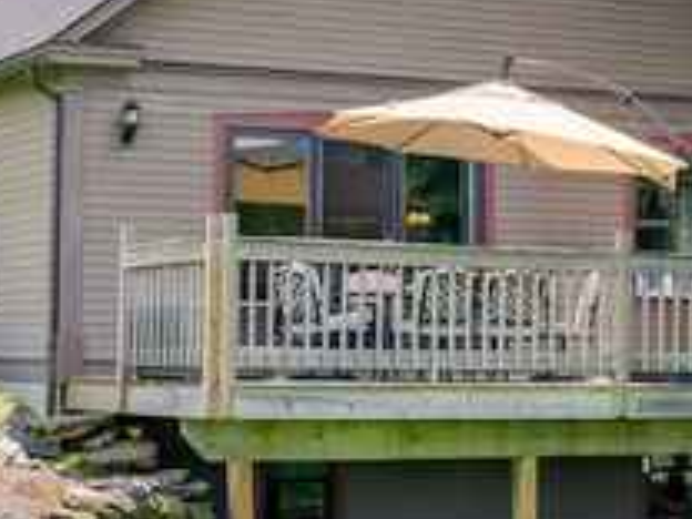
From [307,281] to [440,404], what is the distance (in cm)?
119

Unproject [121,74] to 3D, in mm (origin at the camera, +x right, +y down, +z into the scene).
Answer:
(-1670, -1372, 14871)

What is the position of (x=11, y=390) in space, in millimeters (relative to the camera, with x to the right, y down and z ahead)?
(-2606, 1020, 15733)

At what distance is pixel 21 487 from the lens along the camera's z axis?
41.0 ft

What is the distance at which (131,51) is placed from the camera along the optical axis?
14768 millimetres

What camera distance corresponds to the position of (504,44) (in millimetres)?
16457

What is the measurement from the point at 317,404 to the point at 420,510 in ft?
11.3

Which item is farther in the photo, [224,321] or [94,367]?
[94,367]

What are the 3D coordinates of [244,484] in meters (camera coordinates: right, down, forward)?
(-0.65, 1.43, 12.94)

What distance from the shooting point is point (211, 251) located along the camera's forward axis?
12.5 metres

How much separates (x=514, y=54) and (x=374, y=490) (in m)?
3.74

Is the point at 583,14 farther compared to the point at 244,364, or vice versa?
the point at 583,14

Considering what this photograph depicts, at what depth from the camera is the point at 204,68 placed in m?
15.2

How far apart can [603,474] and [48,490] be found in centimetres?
586

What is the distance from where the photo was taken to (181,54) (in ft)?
49.5

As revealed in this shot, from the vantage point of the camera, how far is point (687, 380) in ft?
50.0

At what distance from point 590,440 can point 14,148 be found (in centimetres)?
510

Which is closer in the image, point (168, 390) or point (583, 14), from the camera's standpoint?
point (168, 390)

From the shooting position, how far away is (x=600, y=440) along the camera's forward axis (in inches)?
555

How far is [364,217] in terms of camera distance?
15774 millimetres

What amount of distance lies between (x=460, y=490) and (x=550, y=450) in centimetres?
233
